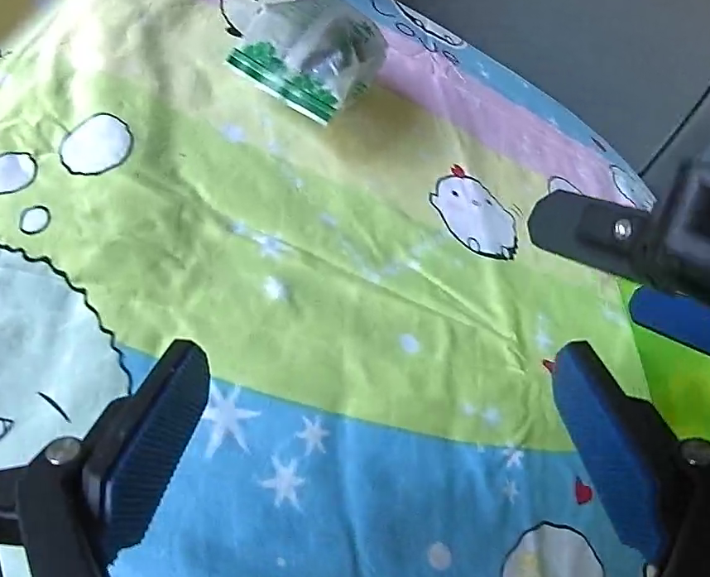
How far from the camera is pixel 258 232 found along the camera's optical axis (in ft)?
0.705

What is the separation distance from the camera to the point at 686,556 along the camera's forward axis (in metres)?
0.051

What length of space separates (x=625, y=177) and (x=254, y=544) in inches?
21.95

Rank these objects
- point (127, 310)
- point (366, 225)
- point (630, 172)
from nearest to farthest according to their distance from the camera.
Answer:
point (127, 310) < point (366, 225) < point (630, 172)

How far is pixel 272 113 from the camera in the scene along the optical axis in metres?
0.263

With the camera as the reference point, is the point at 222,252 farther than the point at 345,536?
Yes

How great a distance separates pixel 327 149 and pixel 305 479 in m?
0.173

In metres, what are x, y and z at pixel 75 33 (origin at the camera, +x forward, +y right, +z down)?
(0.215, -0.151, -0.127)

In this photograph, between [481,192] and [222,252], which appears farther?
[481,192]

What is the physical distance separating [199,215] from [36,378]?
0.312 ft

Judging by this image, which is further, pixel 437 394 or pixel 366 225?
pixel 366 225

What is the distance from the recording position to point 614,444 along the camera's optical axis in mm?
82

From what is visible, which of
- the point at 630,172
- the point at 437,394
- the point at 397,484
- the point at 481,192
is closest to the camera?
the point at 397,484

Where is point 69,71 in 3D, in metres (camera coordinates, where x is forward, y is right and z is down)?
(0.200, -0.139, -0.097)

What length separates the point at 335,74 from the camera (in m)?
0.246

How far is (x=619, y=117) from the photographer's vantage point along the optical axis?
603 mm

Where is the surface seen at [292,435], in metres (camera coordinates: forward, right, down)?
(0.180, -0.023, 0.054)

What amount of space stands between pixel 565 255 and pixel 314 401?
0.349 feet

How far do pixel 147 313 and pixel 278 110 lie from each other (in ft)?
0.485

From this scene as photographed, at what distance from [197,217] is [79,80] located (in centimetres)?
9.2

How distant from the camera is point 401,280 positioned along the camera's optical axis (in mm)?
246

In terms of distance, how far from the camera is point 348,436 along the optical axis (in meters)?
0.192

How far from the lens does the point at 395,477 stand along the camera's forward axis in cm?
19.2
